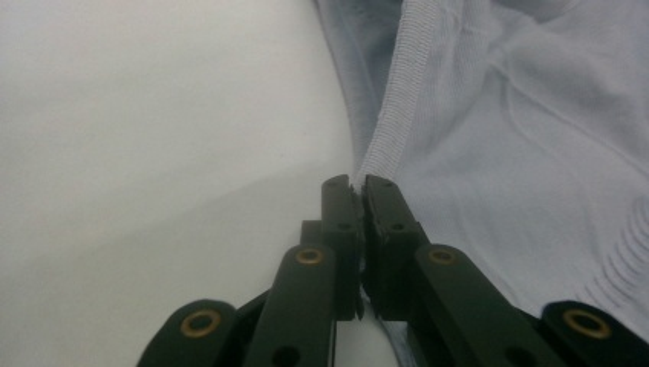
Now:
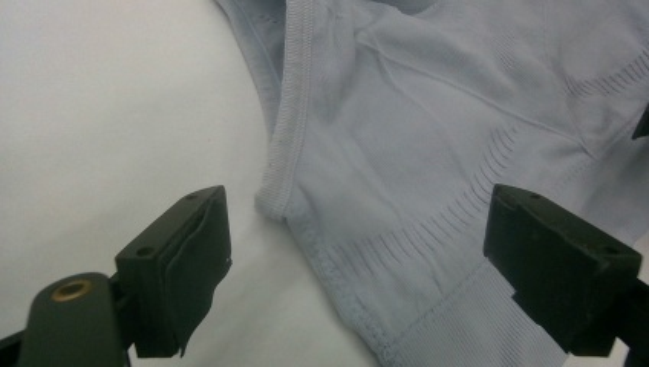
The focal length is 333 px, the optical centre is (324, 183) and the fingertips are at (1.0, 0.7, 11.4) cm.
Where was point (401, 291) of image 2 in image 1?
out of view
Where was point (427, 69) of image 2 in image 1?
[557, 108]
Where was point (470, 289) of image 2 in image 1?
out of view
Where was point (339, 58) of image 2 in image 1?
[457, 88]
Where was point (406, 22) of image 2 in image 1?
[549, 42]
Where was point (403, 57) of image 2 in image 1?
[533, 89]
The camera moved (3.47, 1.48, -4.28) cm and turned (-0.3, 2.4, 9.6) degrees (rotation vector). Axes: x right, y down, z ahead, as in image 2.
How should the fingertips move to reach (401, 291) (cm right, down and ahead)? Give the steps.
In image 1: out of view, so can't triangulate
Estimated depth: about 15.2 cm
Right of the camera = (x - centre x) * depth / focal length = (401 - 324) * 15.2 / 333 = 3.5 cm
Down from the camera = (y - centre y) * depth / focal length = (291 - 183) * 15.2 / 333 = 4.9 cm
From the fingertips = (right, down, depth) - fingertips = (3.5, 4.9, 15.2) - (1.0, 0.7, 11.4) = (2.5, 4.2, 3.8) cm
Would closing now pinch that exact spot? no
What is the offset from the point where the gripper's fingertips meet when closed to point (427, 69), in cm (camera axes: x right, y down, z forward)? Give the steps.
In image 1: (557, 108)
Lens distortion: small
With the camera's turn undone = (557, 108) rotated by (0.3, -2.4, -9.6) degrees = (522, 72)
Parallax in x = 522 - 427 = 95 px
Pixels from centre = 522 - 324 = 198 px
Depth = (focal length * move right - pixels from centre * move ahead) / parallax = (333 * 3.47 - 198 * (-4.28)) / 95 = (1155.51 - (-847.44)) / 95 = 2002.95 / 95 = 21.1 cm
Right of the camera = (x - centre x) * depth / focal length = (427 - 324) * 21.1 / 333 = 6.5 cm
Down from the camera = (y - centre y) * depth / focal length = (69 - 183) * 21.1 / 333 = -7.2 cm
From the fingertips = (right, down, depth) - fingertips = (6.5, -7.2, 21.1) - (1.0, 0.7, 11.4) = (5.5, -7.9, 9.7) cm
Would closing now pinch that exact spot? no
